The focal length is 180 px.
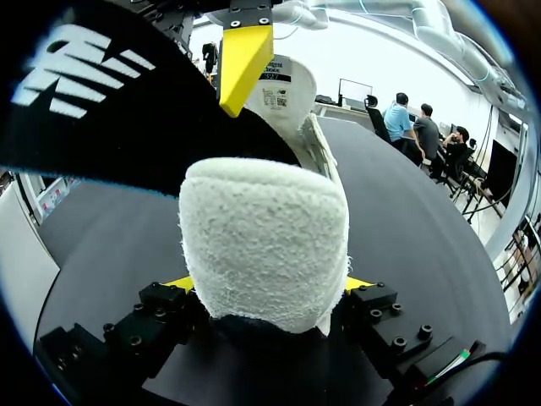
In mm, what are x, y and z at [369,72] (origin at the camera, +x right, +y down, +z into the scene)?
(1759, -2358, 2068)

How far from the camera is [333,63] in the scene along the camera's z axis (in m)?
2.123

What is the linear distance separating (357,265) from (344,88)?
10.576 ft

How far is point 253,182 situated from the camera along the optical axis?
4.4cm

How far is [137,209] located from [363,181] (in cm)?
36.3

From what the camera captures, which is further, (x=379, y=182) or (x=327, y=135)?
(x=327, y=135)

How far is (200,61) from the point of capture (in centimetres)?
238.0

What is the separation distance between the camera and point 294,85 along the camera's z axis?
12.8cm

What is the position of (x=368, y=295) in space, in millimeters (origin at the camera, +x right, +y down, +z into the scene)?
(43, 38, 62)

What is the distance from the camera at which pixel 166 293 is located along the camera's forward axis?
6.3 centimetres

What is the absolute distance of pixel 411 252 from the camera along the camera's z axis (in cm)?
15.2

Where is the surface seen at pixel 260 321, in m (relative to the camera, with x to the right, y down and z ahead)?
(-0.003, 0.045, 0.060)

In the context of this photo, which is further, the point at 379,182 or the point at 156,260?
the point at 379,182

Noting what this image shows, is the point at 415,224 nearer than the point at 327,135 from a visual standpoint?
Yes

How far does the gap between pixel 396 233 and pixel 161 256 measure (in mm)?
265

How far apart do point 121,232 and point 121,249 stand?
33mm

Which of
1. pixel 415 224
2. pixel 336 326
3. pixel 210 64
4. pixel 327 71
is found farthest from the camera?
pixel 327 71

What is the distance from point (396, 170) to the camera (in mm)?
336

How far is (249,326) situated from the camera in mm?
60

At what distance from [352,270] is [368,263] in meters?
0.021

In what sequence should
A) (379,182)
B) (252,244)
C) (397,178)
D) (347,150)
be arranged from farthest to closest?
(347,150)
(397,178)
(379,182)
(252,244)

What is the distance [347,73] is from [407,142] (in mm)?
1678

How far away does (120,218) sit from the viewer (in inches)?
7.41
